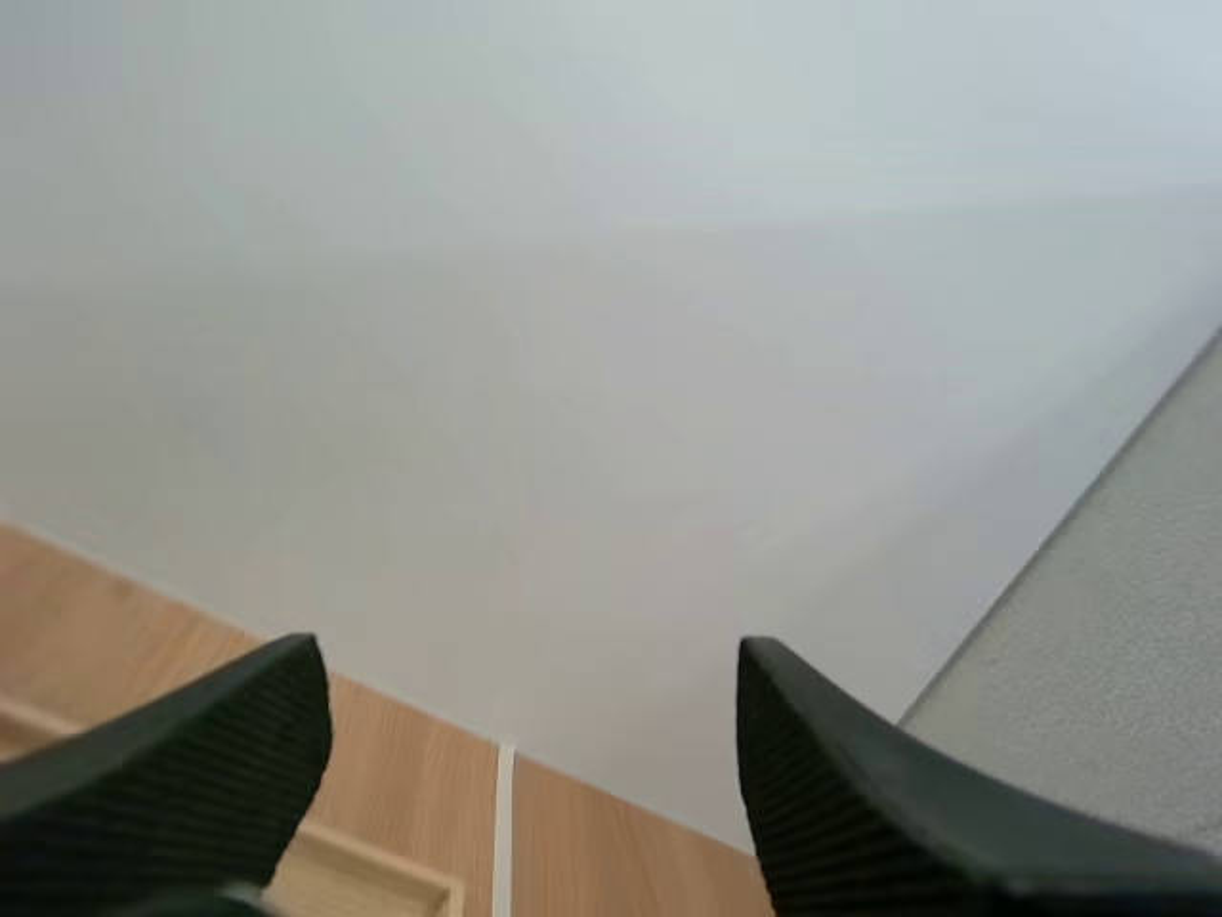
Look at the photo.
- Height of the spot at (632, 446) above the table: 0.237 m
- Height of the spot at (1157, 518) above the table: 0.384 m
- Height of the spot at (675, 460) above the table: 0.244 m
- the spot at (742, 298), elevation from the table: 0.352 m
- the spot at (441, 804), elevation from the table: 0.000 m
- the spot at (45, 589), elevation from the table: 0.000 m
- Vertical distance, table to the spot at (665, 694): 0.092 m
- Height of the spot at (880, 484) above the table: 0.303 m
